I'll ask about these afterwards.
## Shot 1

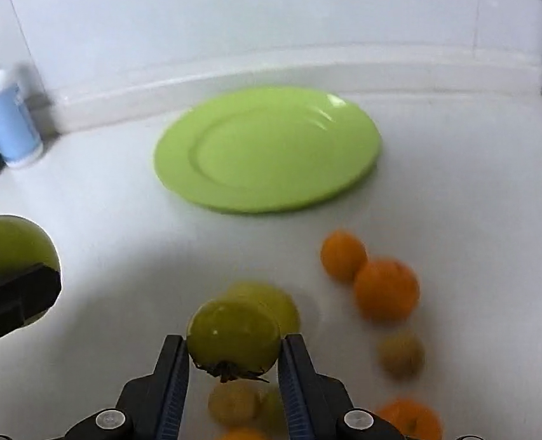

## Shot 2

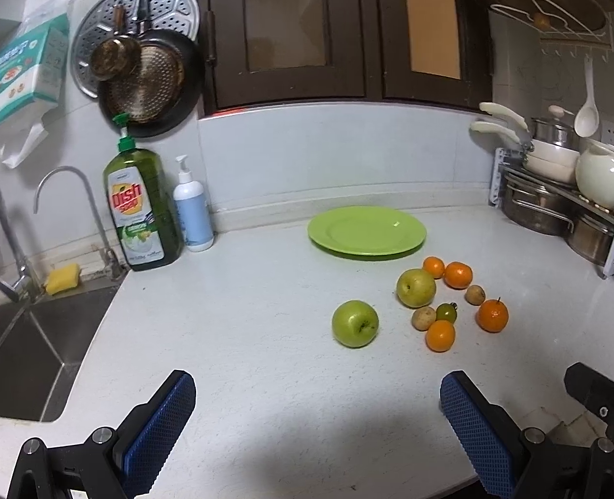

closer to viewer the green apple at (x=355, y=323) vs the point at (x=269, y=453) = The point at (x=269, y=453)
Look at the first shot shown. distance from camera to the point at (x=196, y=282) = 11.0 in
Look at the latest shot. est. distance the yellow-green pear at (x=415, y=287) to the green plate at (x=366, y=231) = 9.7 in
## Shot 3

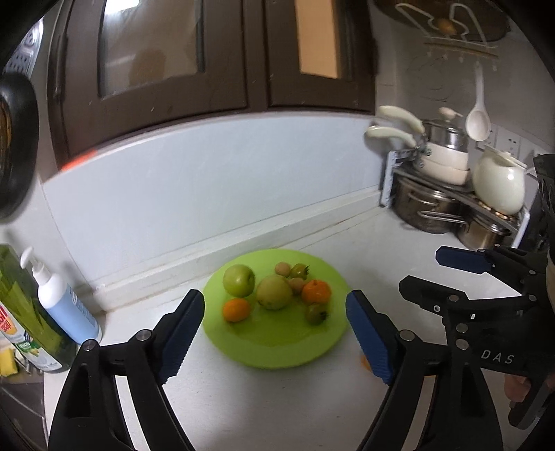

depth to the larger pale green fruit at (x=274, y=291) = 10.9 in
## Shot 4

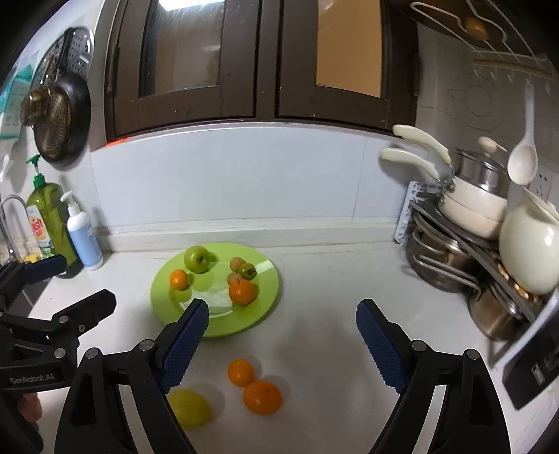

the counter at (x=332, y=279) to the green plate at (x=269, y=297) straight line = 5.2 in
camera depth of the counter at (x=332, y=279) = 15.3 in
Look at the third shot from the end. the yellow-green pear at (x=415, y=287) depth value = 13.4 in
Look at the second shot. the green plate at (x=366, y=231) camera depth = 22.5 in
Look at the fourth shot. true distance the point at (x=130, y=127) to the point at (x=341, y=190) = 19.7 in
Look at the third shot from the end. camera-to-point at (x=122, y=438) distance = 2.3 in
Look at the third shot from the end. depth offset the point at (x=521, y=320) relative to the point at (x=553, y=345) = 2.0 in
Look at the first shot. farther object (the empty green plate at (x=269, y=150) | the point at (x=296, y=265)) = The empty green plate at (x=269, y=150)
